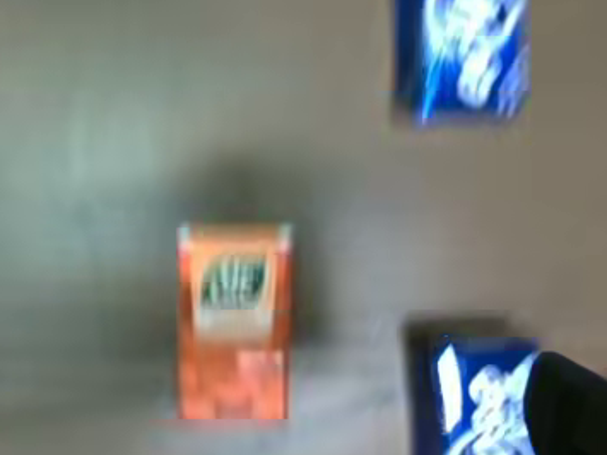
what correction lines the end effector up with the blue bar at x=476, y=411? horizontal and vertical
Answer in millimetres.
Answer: Right 79 millimetres and down 91 millimetres
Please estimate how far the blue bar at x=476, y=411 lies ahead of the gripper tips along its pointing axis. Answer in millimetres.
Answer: About 78 millimetres
